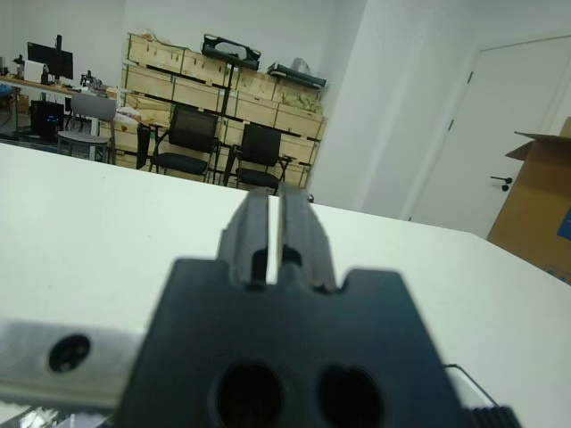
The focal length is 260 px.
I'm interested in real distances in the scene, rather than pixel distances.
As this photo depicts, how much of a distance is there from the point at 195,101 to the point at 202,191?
255.7 cm

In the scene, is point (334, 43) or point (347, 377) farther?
point (334, 43)

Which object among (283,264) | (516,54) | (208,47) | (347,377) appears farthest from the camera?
(208,47)

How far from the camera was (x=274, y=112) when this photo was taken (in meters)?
2.81

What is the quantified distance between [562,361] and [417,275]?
0.657 feet

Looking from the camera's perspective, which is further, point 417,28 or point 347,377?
point 417,28

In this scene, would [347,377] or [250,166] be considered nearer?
[347,377]

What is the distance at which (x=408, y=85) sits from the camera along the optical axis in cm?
242.0

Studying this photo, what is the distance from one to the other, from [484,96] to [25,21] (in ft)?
16.48

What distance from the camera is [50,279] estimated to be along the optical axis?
0.783 ft

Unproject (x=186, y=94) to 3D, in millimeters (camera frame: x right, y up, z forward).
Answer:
(-880, 1273, 2760)

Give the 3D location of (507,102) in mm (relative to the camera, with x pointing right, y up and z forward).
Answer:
(1797, 853, 1953)

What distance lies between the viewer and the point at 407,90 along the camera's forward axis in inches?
95.98

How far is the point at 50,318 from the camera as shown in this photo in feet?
0.66

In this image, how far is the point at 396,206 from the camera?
2745mm

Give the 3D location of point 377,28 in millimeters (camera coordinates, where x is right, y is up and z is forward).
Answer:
(944, 1641, 2289)

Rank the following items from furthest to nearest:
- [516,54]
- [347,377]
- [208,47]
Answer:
[208,47]
[516,54]
[347,377]

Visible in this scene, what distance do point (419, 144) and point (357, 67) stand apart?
0.95 metres

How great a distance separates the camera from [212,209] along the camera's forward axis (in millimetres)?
506

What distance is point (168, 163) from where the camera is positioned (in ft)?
7.38

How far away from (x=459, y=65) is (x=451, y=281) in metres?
2.79

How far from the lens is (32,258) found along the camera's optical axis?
0.26 meters

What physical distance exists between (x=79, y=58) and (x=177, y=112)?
189.9 cm
